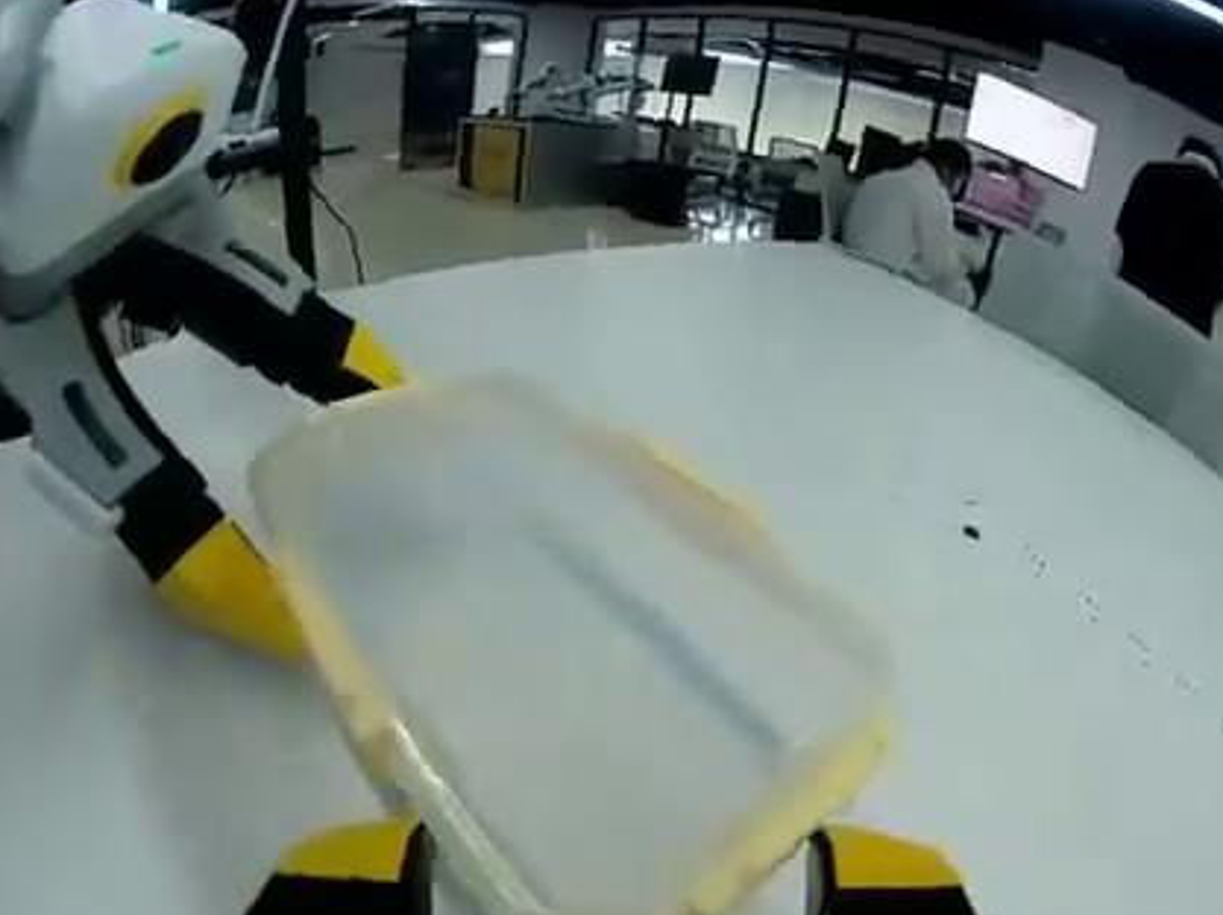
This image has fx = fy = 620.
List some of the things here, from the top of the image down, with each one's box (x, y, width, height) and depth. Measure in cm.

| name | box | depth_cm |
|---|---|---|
| computer monitor | [660, 53, 59, 44] | 305.8 |
| computer monitor | [965, 73, 132, 118] | 171.6 |
| computer monitor | [962, 161, 82, 71] | 200.0 |

